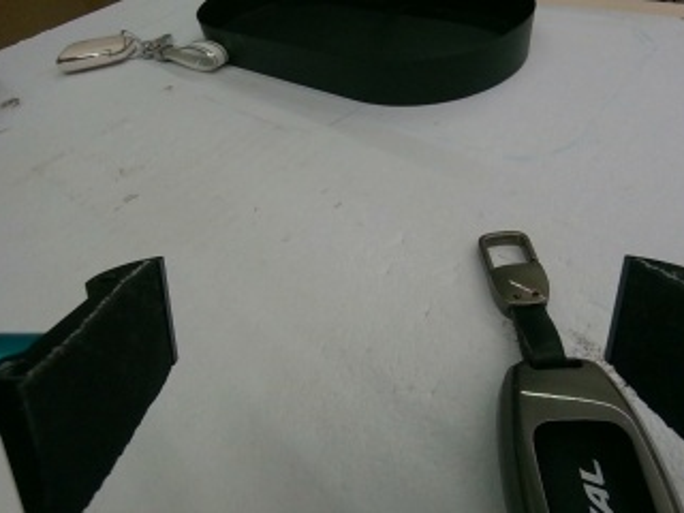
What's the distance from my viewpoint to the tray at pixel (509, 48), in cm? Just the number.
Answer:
28.4
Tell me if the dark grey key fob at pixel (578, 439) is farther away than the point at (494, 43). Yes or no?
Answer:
no
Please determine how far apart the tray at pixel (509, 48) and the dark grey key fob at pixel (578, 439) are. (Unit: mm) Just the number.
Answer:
240
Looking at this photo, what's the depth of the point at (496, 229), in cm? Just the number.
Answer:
20.9
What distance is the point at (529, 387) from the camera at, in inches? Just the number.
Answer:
5.5
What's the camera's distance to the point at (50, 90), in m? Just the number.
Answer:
0.411
